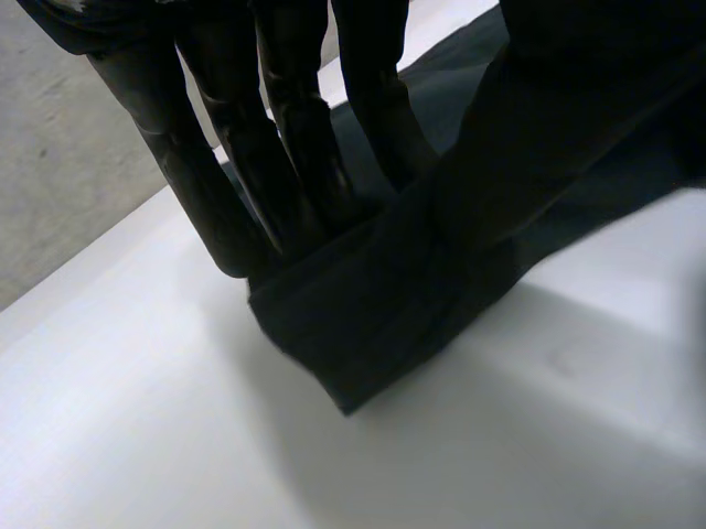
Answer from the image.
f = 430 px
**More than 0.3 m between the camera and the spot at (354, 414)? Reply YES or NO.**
NO.

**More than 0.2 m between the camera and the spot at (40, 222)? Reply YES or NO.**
YES.

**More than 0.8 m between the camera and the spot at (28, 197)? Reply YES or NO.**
NO.

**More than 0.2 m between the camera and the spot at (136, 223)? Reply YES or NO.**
YES.

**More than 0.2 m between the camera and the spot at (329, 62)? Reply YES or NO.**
YES.

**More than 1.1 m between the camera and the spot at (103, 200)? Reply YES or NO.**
NO.

